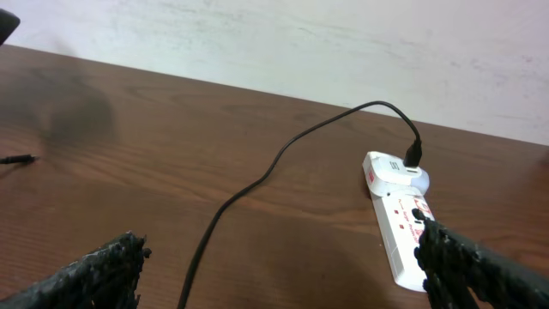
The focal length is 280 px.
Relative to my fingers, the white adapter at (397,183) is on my right.
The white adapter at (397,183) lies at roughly 326 millimeters from the camera.
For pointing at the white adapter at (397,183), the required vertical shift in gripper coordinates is down.
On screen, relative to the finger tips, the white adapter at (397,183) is higher.
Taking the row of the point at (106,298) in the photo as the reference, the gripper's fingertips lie above it.
